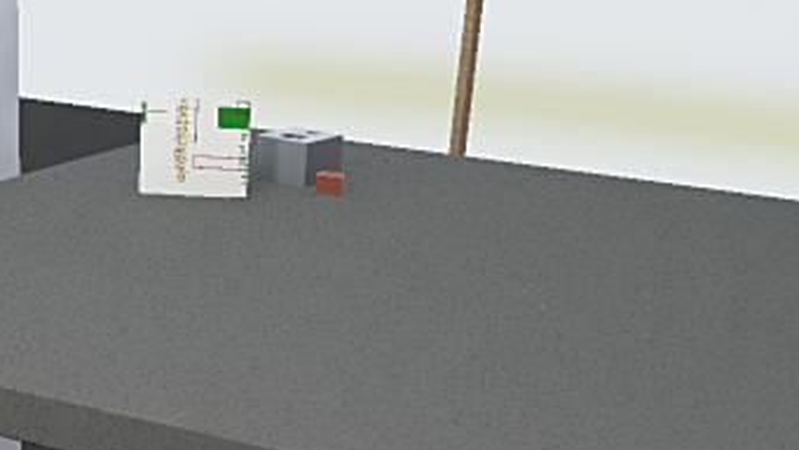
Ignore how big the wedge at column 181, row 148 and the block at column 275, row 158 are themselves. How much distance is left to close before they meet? roughly 1 centimeter
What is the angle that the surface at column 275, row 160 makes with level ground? roughly 90 degrees
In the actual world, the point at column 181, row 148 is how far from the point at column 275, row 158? roughly 12 centimeters
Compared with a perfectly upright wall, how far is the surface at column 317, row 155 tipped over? roughly 1 degree
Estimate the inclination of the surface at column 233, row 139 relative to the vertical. roughly 0 degrees
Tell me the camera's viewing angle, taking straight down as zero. roughly 77 degrees
